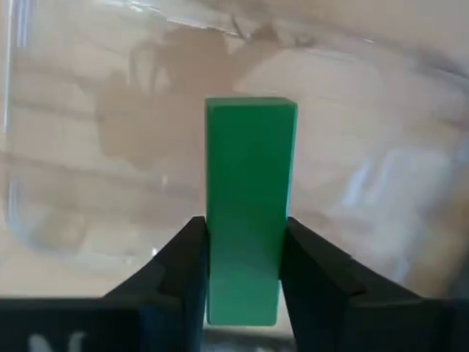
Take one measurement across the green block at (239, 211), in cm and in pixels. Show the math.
True size ≈ 2.2 cm
Edges: (206, 211), (286, 211)
Size in the image = 286 − 206 = 80 px
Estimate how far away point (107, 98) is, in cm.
14.8
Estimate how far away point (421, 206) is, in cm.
17.1
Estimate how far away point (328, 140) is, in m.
0.157
